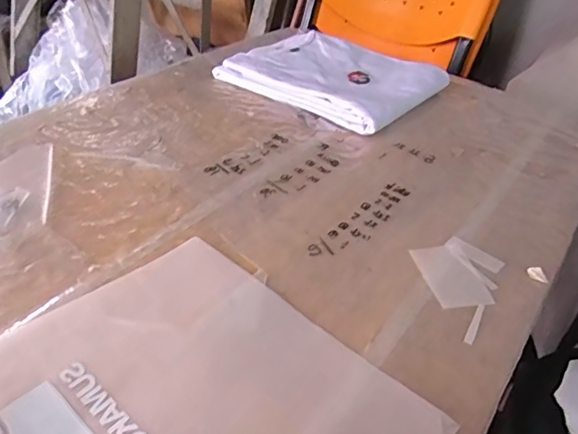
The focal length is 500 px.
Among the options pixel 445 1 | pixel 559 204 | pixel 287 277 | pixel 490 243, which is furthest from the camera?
pixel 445 1

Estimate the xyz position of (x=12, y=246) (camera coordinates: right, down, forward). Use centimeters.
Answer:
(-22.3, 2.3, 40.3)

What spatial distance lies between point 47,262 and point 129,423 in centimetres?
16.1

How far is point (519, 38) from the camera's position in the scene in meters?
1.40

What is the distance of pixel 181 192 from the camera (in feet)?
1.58

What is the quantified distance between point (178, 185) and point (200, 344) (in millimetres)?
196

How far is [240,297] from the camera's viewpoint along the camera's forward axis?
381mm

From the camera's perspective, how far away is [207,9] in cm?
132.4

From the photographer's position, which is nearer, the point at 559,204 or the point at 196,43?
the point at 559,204

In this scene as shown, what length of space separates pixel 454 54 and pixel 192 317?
1.05 m

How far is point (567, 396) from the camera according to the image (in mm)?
715

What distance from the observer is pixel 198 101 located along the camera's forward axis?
638mm

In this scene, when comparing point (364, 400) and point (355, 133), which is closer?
point (364, 400)

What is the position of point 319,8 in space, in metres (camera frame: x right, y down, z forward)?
(0.080, -0.552, 1.318)

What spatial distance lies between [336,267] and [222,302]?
0.10 metres

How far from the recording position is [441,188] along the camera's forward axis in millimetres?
522

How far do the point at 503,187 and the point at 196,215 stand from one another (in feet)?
1.07

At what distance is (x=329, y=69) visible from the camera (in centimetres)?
71.3

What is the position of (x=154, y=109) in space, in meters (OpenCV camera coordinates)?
(-0.164, -0.131, 0.610)

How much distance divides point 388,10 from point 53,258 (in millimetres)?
1139

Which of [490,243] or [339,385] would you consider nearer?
[339,385]

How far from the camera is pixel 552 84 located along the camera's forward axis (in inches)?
34.97

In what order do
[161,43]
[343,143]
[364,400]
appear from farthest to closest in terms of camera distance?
[161,43] > [343,143] > [364,400]
